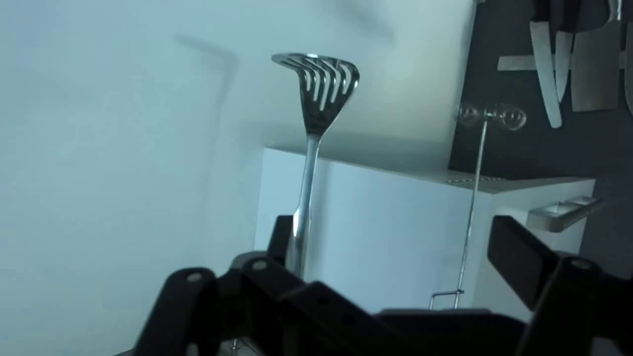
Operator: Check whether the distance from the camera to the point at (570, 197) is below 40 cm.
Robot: No.
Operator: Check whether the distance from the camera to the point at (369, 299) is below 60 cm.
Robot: Yes.
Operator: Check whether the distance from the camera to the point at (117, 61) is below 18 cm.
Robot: No.
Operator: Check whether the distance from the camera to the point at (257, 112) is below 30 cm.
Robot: No.
